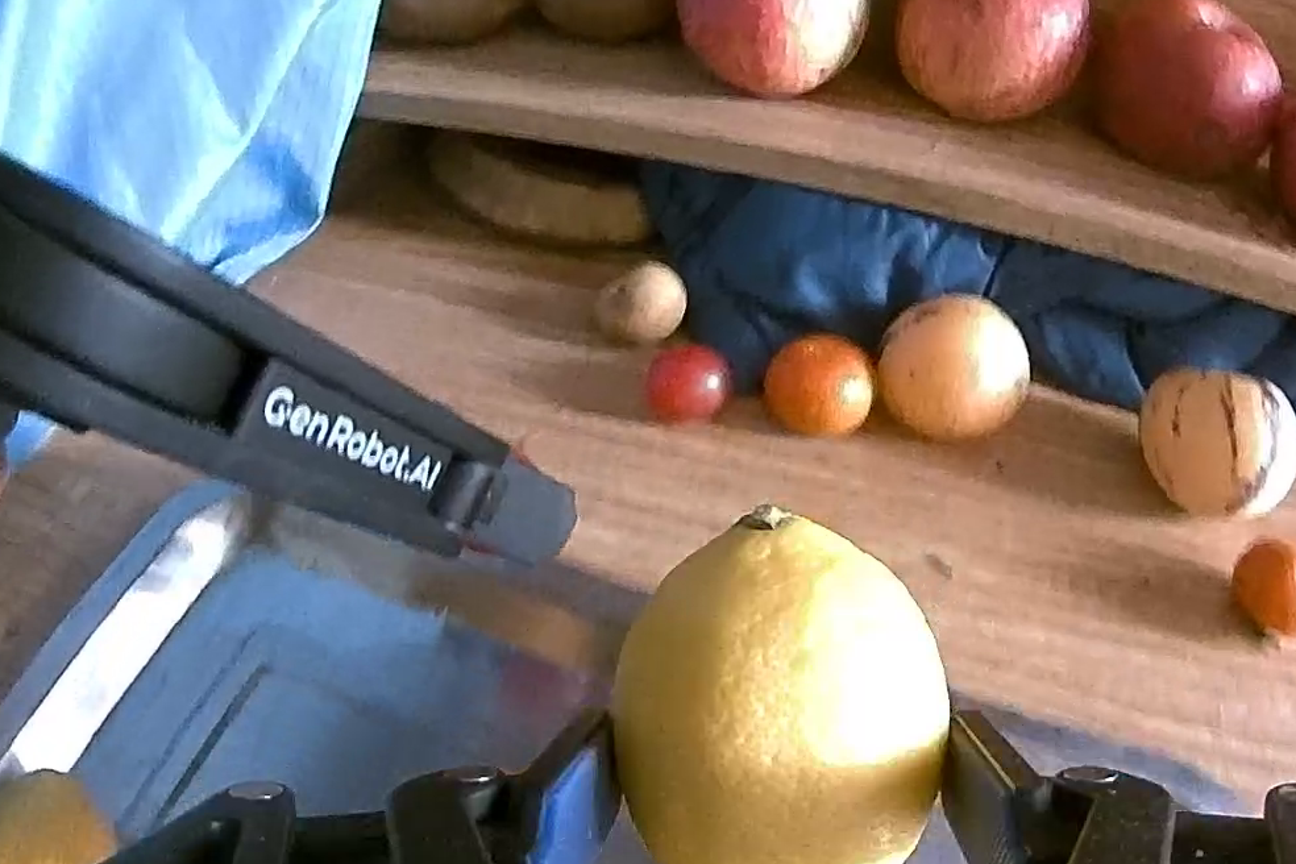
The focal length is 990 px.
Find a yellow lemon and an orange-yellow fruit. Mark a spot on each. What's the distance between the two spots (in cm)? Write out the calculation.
Yellow lemon: pixel (783, 709), depth: about 11.8 cm
Orange-yellow fruit: pixel (15, 854), depth: about 13.7 cm
Offset across the image: about 15.2 cm
Depth offset = 13.7 - 11.8 = 1.9 cm
Straight-line distance = sqrt(offset across the image^2 + depth offset^2) = sqrt(15.2^2 + 1.9^2) = 15.3 cm
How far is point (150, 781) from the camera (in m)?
0.202
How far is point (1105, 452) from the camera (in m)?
0.312
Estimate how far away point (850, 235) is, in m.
0.308
